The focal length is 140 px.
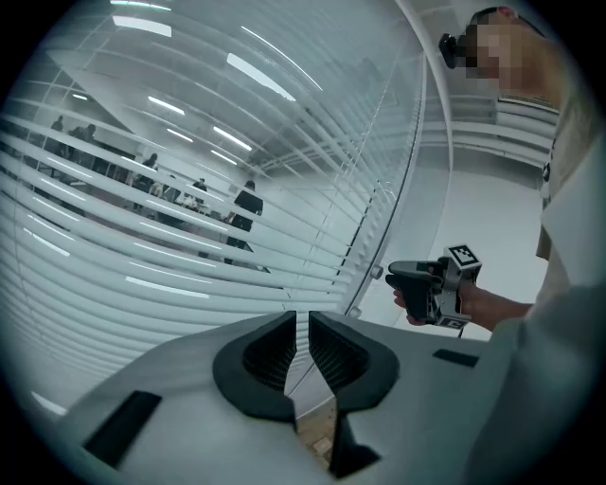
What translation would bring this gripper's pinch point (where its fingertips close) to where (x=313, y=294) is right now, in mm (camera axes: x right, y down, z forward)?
(13, 42, 142)

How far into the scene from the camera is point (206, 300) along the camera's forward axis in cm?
12.6

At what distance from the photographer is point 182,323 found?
0.366ft

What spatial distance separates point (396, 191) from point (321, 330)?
1.100ft

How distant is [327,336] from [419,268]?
0.763 ft

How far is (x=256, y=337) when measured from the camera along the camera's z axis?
6.5 centimetres

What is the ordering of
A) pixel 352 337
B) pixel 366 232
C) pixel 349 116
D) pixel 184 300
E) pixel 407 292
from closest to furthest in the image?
pixel 352 337 < pixel 184 300 < pixel 349 116 < pixel 407 292 < pixel 366 232

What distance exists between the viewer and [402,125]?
24.2 centimetres

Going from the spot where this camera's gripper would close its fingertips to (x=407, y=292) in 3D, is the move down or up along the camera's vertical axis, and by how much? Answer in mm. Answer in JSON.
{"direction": "down", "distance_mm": 40}

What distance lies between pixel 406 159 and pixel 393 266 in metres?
0.269

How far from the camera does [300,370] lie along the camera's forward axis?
10.85 inches

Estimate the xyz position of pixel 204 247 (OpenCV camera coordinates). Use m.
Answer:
(-0.085, 0.005, 0.112)

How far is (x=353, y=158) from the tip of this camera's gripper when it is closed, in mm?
208

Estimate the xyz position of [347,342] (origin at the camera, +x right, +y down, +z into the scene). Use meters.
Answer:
(0.024, 0.052, 0.063)

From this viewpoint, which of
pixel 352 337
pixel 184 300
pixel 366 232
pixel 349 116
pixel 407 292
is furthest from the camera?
pixel 366 232

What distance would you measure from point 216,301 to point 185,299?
0.033 metres

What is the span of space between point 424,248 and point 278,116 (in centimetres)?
109.3

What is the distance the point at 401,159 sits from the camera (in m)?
0.267

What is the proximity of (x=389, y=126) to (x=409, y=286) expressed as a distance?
0.316 metres

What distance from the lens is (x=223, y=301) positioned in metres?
0.141

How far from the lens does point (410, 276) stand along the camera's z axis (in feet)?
0.718

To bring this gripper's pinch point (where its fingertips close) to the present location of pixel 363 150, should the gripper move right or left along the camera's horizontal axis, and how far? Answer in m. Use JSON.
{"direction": "right", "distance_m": 0.089}

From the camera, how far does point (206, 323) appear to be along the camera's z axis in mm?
127

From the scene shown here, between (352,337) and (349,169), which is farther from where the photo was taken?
(349,169)

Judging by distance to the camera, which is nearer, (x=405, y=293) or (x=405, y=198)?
(x=405, y=293)

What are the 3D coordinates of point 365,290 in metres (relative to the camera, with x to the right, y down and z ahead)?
(0.147, 0.113, 0.310)
